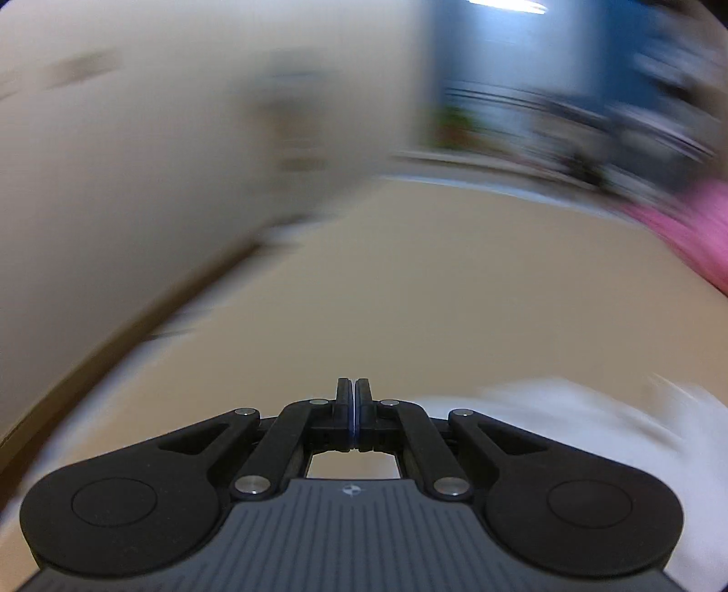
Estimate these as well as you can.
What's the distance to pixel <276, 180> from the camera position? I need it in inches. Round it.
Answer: 63 in
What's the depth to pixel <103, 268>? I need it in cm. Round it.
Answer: 90 cm
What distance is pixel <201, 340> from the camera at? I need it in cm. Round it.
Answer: 47 cm
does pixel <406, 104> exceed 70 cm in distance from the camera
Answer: yes
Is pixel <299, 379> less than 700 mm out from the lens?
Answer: yes
